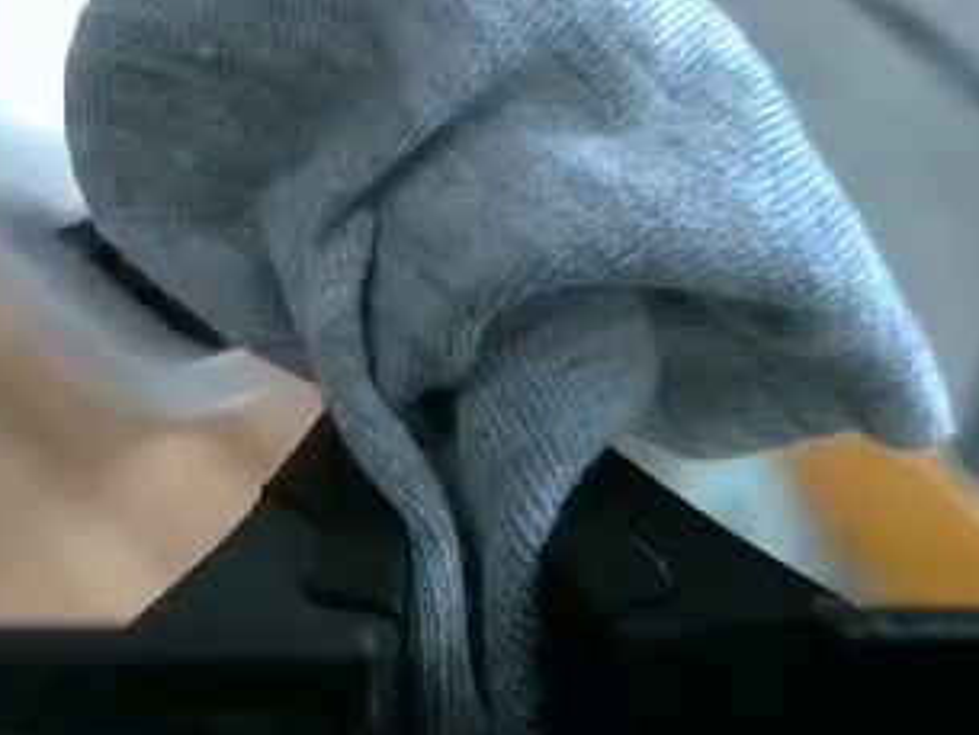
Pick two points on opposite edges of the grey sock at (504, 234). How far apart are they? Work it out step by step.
Real size ≈ 4.8 cm
Endpoints: (304, 375), (758, 56)
Size in pixels = √((758 - 304)² + (375 - 56)²) = 555 px
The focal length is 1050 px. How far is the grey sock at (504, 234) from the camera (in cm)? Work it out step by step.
Distance from the camera = focal length · real size / size in pixels = 1050 · 4.8 / 555 = 9.1 cm
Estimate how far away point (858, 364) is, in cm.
8.9
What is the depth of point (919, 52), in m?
1.728
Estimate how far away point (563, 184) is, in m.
0.084
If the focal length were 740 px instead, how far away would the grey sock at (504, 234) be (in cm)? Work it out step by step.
Distance from the camera = focal length · real size / size in pixels = 740 · 4.8 / 555 = 6.4 cm
